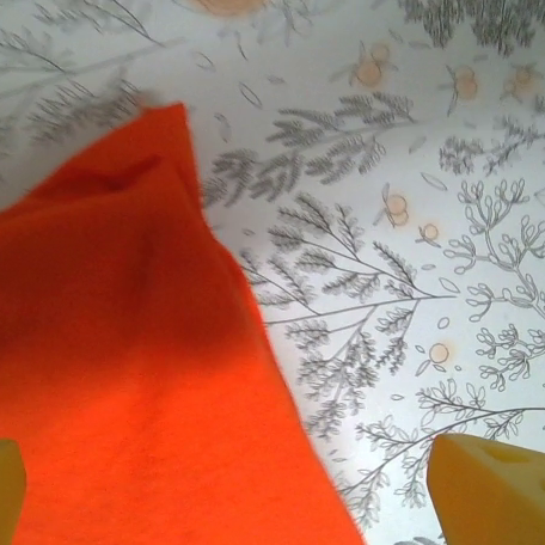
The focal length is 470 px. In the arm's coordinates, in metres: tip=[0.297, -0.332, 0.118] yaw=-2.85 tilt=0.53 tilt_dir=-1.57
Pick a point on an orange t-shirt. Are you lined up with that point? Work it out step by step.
Orange t-shirt: pixel (81, 325)
Going straight down, the gripper lands at: (191, 398)
Gap right in the picture ≈ -0.036 m
Gap up in the picture ≈ 0.025 m
Picture right, in the arm's axes = (cos(yaw), sin(yaw)) = (cos(-2.85), sin(-2.85)) = (-0.958, -0.287)
Picture up, in the arm's axes = (-sin(yaw), cos(yaw)) = (0.287, -0.958)
Move = gap right · picture right + gap up · picture up = -0.036 · (-0.958, -0.287) + 0.025 · (0.287, -0.958) = (0.042, -0.014) m
New position = tip + move = (0.297, -0.332) + (0.042, -0.014) = (0.339, -0.346) m
Distance to move = √(0.042² + (-0.014)²) = 0.044 m
Lined up (within 0.02 m)? 0.044 ≥ 0.02, so no
